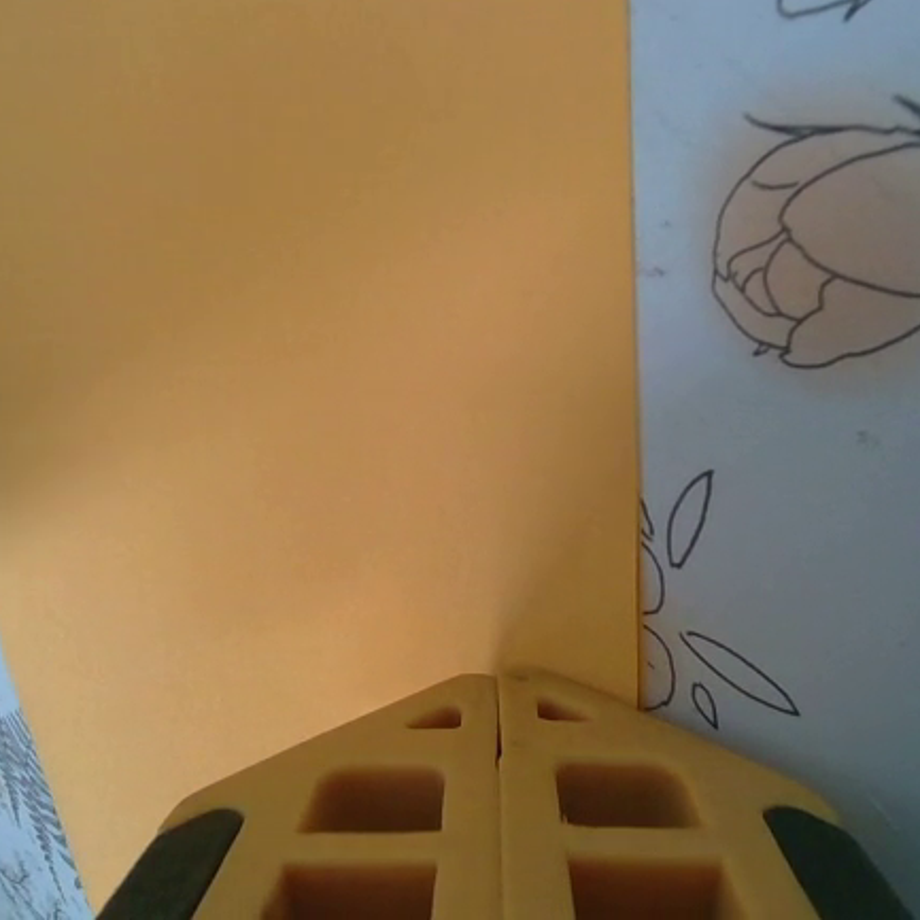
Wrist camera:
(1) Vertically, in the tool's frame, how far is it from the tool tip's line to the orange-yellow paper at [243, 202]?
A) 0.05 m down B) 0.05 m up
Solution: B
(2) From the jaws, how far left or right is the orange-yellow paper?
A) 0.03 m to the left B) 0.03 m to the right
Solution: A
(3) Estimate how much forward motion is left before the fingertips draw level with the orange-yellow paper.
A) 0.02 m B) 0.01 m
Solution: A
